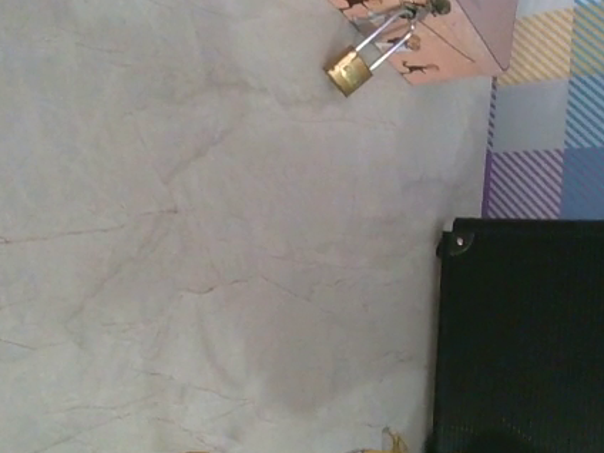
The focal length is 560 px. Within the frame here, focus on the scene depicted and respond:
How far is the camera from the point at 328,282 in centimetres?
43.8

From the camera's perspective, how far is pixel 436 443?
578mm

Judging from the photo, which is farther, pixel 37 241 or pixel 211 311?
pixel 211 311

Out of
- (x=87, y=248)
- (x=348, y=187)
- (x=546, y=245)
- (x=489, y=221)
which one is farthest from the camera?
(x=489, y=221)

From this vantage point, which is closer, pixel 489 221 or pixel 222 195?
pixel 222 195

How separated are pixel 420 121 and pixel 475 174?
6.14 inches

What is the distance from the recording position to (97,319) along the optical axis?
27.6 cm

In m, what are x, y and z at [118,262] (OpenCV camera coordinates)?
(-0.095, 0.019, 0.286)

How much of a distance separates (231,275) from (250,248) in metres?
0.024

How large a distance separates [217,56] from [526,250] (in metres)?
0.344

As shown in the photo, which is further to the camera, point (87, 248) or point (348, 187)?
point (348, 187)

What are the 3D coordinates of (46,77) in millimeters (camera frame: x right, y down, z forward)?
(-116, -67, 254)

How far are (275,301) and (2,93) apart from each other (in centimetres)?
21.4

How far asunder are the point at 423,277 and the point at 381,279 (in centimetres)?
8.9

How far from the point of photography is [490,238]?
21.63 inches

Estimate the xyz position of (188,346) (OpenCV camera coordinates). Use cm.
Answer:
(-6.7, 7.1, 32.4)

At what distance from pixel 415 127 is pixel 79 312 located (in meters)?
0.381

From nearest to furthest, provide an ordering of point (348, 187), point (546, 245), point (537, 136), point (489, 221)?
point (348, 187)
point (546, 245)
point (489, 221)
point (537, 136)

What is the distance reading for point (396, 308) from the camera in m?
0.530

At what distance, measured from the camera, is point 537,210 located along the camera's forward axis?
0.723 m

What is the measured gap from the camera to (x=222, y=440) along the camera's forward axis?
1.140 feet

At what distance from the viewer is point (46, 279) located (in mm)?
254

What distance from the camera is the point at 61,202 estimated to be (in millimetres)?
260
